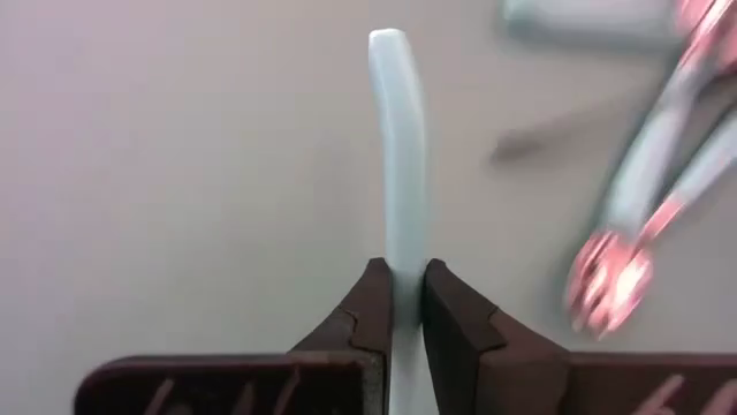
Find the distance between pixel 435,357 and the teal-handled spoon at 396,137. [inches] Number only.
2.1
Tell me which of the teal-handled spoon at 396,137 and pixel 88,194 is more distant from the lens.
pixel 88,194
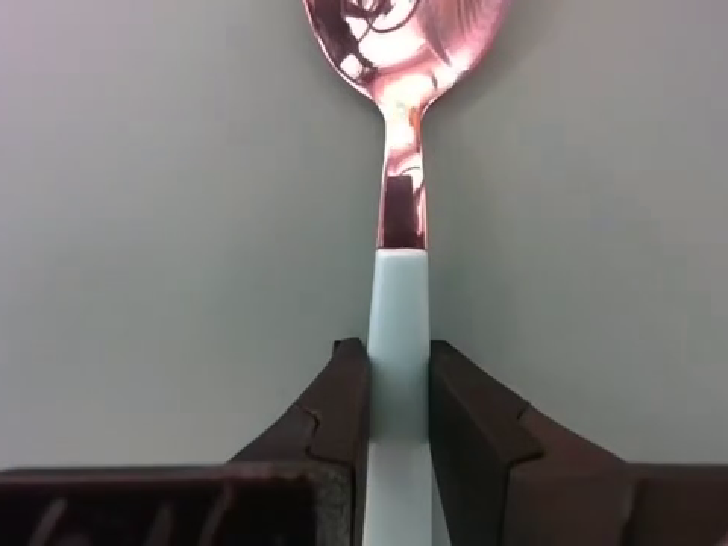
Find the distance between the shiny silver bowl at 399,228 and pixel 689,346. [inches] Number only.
2.4
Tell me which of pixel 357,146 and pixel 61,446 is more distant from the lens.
pixel 61,446
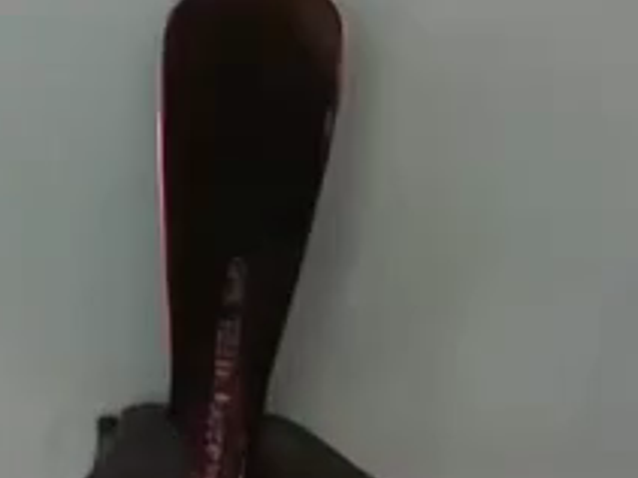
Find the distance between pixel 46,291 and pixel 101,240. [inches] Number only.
0.3
